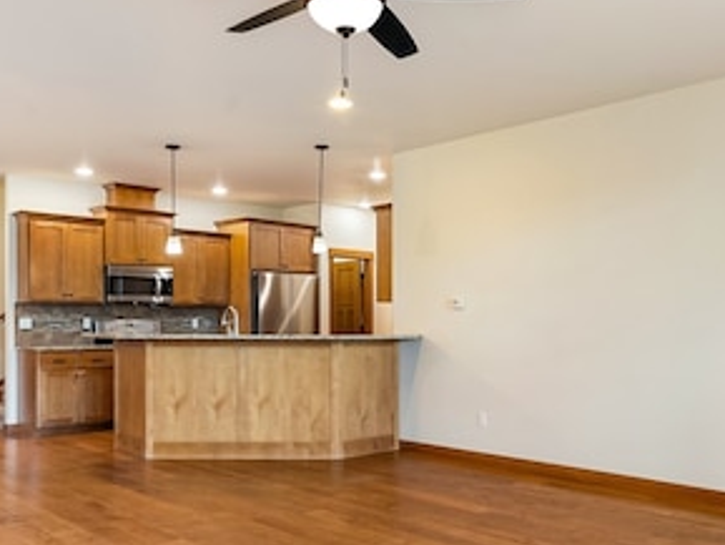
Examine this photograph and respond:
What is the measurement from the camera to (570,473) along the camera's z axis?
5193mm

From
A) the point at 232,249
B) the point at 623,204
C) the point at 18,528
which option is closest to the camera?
the point at 18,528

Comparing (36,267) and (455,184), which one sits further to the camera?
(36,267)

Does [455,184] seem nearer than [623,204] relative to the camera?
No

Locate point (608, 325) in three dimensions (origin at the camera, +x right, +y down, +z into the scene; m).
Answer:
(1.77, 0.38, 5.07)

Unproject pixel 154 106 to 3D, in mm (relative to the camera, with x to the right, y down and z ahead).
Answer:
(-1475, -1180, 5398)

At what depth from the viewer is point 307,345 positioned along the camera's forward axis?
20.1ft

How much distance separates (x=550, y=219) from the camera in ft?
18.1

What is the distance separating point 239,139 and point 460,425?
3.08 metres

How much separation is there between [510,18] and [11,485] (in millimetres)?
4521

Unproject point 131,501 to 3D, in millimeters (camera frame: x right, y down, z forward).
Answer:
(-1465, 1473, 4722)

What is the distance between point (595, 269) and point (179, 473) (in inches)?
136

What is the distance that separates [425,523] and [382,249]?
16.8 ft

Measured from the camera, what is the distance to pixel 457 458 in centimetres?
600

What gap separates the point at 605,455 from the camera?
5.01 m

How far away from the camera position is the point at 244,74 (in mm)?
4654

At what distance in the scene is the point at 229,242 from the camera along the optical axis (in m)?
9.33

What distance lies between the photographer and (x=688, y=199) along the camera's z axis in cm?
469

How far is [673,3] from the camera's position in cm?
351

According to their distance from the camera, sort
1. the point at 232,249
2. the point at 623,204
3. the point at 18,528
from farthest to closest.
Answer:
the point at 232,249 → the point at 623,204 → the point at 18,528

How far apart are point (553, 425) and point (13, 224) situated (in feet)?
19.7

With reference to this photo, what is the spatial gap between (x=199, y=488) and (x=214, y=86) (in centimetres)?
272

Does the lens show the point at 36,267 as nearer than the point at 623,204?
No
